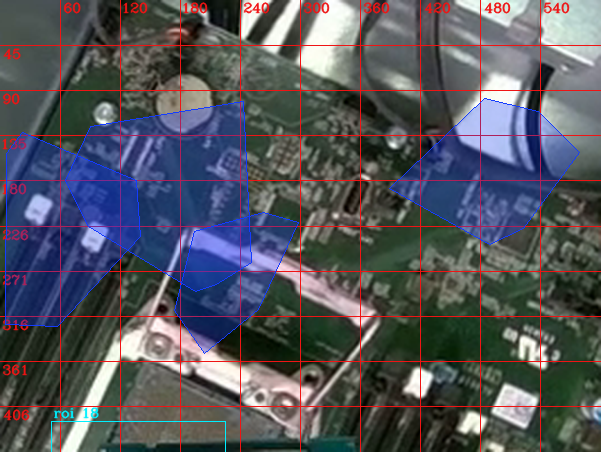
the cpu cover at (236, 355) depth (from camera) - 30.0 centimetres.
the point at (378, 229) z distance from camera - 31.3 centimetres.
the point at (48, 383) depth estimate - 29.6 centimetres.
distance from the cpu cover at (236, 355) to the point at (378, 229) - 6.5 centimetres.
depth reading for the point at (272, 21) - 32.7 centimetres.
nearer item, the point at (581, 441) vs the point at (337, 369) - The point at (337, 369).
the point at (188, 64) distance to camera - 30.8 centimetres.
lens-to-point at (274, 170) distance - 31.0 centimetres.
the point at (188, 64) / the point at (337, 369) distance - 11.7 centimetres.
